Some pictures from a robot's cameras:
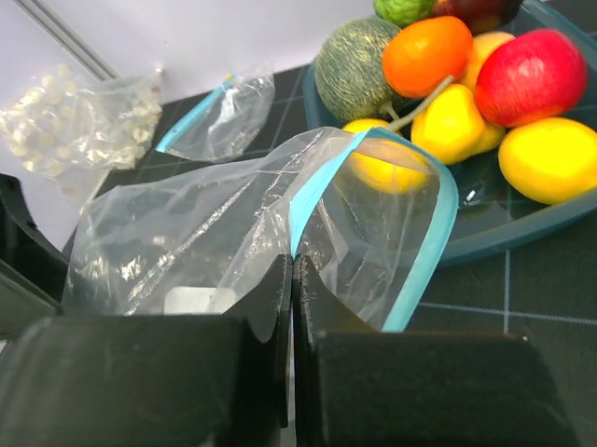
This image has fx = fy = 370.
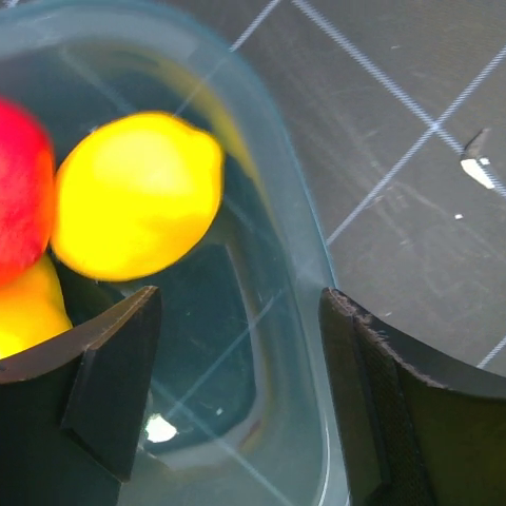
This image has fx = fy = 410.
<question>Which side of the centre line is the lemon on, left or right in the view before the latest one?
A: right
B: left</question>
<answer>A: right</answer>
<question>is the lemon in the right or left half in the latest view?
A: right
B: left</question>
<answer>B: left</answer>
